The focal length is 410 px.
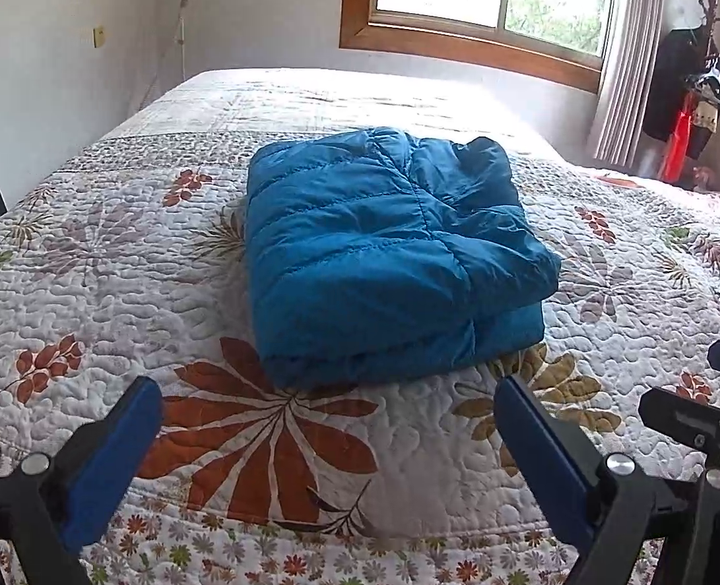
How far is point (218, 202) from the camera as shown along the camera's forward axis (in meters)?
0.485

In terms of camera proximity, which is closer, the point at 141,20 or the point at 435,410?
the point at 435,410

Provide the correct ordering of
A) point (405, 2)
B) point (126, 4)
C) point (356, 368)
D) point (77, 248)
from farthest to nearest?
point (405, 2)
point (126, 4)
point (77, 248)
point (356, 368)

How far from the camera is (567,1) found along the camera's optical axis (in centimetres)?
159.1

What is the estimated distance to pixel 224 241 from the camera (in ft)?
1.390

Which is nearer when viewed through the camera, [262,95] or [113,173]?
[113,173]

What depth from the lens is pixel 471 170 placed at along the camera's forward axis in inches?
13.81

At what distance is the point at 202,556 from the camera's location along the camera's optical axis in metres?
0.186

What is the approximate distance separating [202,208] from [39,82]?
1159 mm

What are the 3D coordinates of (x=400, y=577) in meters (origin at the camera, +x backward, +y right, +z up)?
(-0.191, 0.026, -0.164)

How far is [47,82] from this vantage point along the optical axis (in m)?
0.951

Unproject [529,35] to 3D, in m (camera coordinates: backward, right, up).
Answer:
(-1.751, 0.962, 1.374)

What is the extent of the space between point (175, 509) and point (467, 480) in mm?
187

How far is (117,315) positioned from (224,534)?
22.5cm

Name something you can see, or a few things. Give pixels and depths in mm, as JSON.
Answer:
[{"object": "bedspread", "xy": [76, 266], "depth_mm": 371}, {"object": "blue jacket", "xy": [392, 252], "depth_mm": 270}]

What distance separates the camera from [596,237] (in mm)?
506

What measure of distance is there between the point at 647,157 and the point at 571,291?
2378 mm

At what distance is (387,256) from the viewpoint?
26.7 cm
